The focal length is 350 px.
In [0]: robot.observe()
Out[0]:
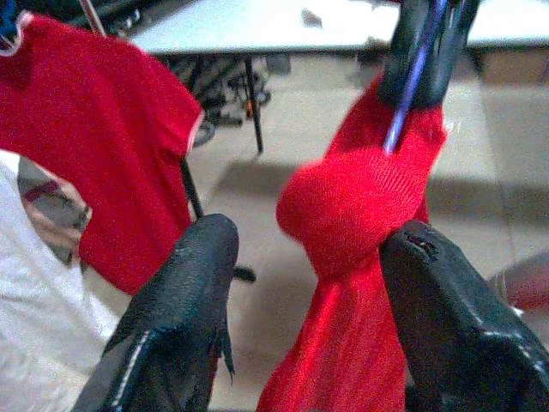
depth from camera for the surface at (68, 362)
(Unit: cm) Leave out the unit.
69.6
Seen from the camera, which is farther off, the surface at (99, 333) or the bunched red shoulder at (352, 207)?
surface at (99, 333)
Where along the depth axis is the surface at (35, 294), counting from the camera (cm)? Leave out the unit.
58.0
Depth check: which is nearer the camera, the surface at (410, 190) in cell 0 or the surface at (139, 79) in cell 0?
surface at (410, 190) in cell 0
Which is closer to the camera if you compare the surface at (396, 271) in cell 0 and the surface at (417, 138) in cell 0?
surface at (396, 271) in cell 0
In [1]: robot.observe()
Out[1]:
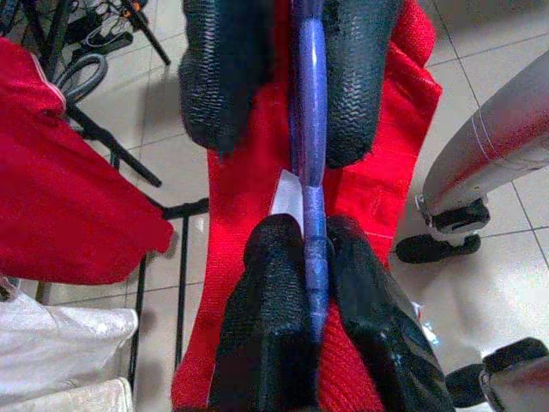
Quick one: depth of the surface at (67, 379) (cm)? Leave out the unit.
63.9
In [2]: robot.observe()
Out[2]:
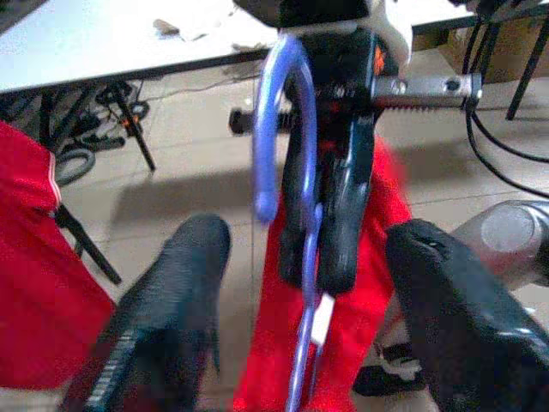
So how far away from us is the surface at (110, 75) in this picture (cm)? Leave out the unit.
61.8
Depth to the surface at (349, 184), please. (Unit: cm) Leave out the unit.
13.8
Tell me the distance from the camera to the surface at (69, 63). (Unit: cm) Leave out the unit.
67.9
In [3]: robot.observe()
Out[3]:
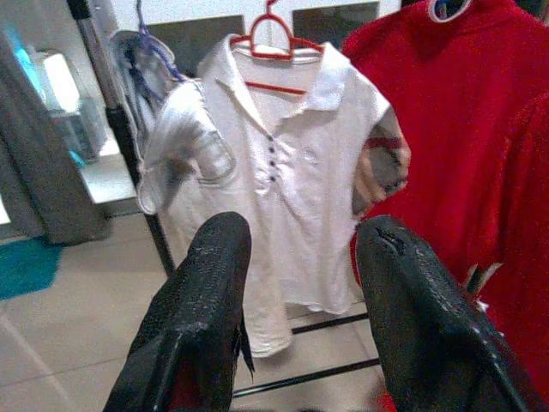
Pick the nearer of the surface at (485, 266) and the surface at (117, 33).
surface at (117, 33)
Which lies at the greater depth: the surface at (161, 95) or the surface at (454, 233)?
surface at (454, 233)
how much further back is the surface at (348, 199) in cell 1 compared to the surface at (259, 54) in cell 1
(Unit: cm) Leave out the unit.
4.7
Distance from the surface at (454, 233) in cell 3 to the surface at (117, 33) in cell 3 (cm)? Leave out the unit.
65.8
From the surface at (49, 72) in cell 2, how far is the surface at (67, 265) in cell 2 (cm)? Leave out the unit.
37.8
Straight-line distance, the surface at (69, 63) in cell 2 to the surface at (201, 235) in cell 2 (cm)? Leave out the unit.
75.9
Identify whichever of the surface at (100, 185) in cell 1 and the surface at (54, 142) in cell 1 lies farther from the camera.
surface at (100, 185) in cell 1
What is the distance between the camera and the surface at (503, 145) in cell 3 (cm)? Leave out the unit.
56.0
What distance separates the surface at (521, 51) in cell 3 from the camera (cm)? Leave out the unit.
50.0
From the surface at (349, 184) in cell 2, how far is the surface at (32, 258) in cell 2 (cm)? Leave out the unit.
70.2
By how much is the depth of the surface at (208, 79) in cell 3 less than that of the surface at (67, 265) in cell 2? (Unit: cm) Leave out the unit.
13.2
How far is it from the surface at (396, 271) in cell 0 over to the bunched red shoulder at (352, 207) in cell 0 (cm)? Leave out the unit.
2.1
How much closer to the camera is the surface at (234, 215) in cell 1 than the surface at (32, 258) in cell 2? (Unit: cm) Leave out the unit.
51.9
